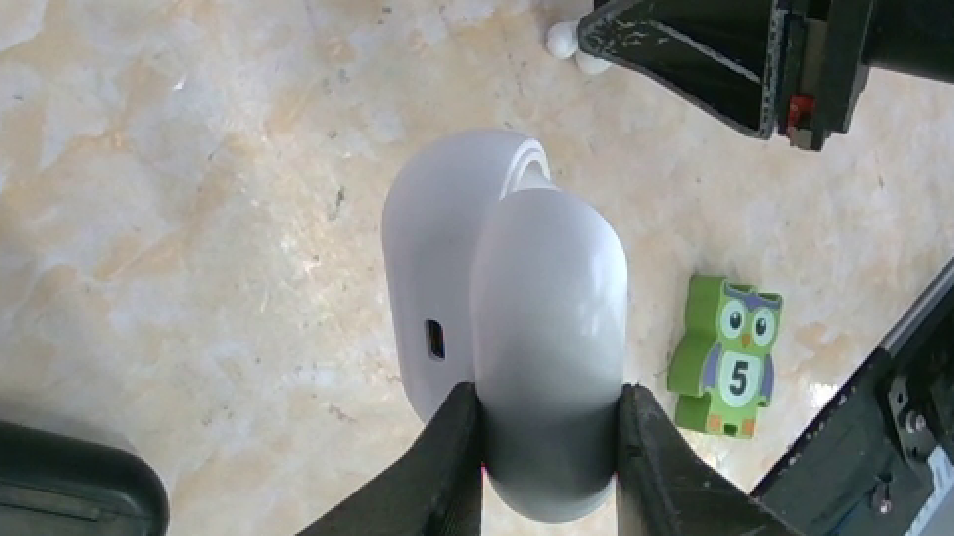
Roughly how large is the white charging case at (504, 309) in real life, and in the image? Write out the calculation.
Real size ≈ 5.9 cm
Endpoints: (504, 131), (504, 501)
Apparent size = 501 − 131 = 370 px
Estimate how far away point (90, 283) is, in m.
0.23
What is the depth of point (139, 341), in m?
0.24
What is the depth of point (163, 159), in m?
0.24
